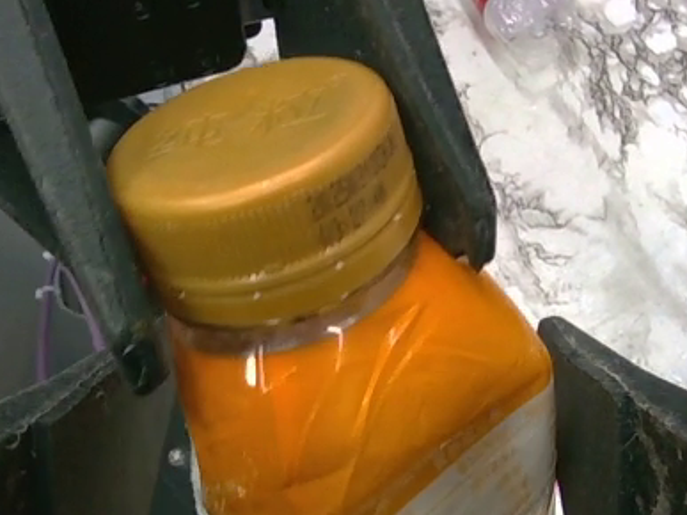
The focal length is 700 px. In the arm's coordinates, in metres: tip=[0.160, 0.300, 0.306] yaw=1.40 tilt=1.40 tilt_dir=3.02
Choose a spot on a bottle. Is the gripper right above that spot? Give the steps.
Bottle: at (366, 396)
Where the gripper would land: (354, 334)
Error right in the picture: about 0.020 m
Error up in the picture: about -0.031 m
Picture right, in the arm's axes = (cos(yaw), sin(yaw)) = (cos(1.40), sin(1.40)) = (0.170, 0.985)
Picture up, in the arm's axes = (-sin(yaw), cos(yaw)) = (-0.985, 0.170)
Move = error right * picture right + error up * picture up = 0.020 * (0.170, 0.985) + (-0.031) * (-0.985, 0.170) = (0.034, 0.014) m
Goal = tip + move = (0.160, 0.300) + (0.034, 0.014) = (0.194, 0.314) m
Length of the move = sqrt(0.034^2 + 0.014^2) = 0.037 m
Lined up (within 0.02 m)? 0.037 >= 0.02, so no
